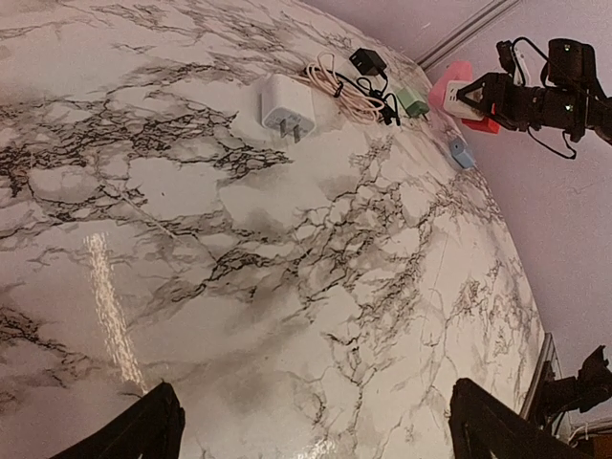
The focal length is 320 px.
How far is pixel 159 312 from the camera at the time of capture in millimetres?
144

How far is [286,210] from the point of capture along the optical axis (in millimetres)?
225

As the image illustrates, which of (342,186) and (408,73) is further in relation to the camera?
(408,73)

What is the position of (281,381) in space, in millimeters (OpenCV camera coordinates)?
(-17, 82, 170)

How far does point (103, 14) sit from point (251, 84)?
14.6cm

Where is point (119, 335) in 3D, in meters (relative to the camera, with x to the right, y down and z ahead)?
(-0.090, 0.046, 0.127)

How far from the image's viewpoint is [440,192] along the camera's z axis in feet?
1.36

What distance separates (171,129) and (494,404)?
21.7 centimetres

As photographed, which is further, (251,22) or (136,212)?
(251,22)

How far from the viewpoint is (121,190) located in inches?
6.05

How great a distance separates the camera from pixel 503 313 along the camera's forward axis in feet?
1.38

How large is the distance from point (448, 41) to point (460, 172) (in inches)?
15.26

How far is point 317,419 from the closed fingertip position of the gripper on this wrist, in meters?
0.10

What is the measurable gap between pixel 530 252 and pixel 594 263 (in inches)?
6.14

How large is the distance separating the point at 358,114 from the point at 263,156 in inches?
6.75

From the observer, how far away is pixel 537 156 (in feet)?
1.88

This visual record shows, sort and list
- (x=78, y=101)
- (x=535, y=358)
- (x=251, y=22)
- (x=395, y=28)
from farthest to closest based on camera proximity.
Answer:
(x=395, y=28) → (x=535, y=358) → (x=251, y=22) → (x=78, y=101)

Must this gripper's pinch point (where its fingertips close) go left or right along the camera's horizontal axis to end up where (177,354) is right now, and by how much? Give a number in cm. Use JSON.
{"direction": "left", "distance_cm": 6.7}

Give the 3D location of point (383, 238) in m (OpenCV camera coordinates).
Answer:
(0.064, 0.002, 0.285)

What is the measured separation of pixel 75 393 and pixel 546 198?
784 mm

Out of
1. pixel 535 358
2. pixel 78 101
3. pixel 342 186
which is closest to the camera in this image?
pixel 78 101

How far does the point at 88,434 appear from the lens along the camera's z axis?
9.8 centimetres

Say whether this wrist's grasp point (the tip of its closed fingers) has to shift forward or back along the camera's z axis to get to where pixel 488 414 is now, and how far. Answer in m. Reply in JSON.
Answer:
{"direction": "back", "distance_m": 0.025}

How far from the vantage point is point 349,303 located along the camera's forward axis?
8.95 inches

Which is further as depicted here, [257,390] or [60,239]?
[257,390]

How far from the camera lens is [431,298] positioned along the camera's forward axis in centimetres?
30.0

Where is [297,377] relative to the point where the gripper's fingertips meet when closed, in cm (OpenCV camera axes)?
(-0.9, 3.0, 8.4)
